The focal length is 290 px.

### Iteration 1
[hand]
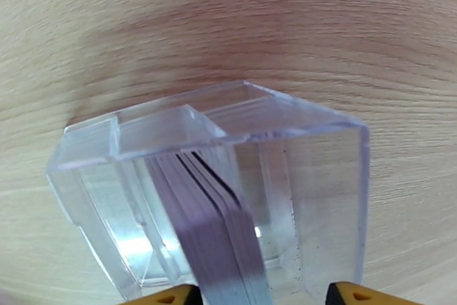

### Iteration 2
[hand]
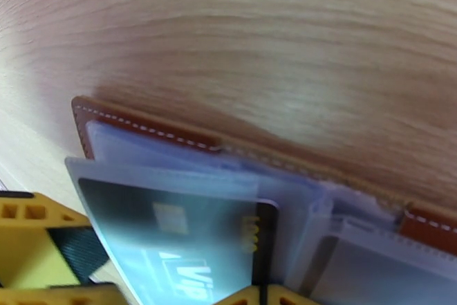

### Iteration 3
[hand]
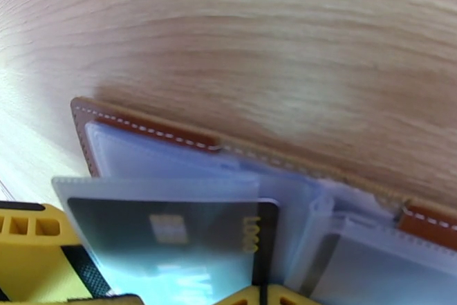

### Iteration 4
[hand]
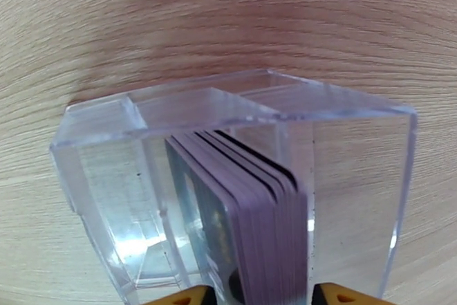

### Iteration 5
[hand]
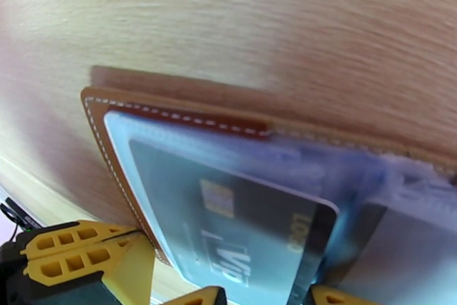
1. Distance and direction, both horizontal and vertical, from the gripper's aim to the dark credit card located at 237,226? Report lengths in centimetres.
Approximately 0.8 cm to the left and 3.1 cm up.
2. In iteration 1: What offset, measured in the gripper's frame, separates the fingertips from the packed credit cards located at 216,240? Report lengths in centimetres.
You'd move 1.4 cm to the left, 2.9 cm up and 0.1 cm back.
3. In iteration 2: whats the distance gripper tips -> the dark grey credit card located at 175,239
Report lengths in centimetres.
That's about 3.8 cm.
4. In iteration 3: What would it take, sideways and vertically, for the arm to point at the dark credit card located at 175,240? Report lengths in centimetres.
2.5 cm to the left and 2.9 cm up, then it's aligned.
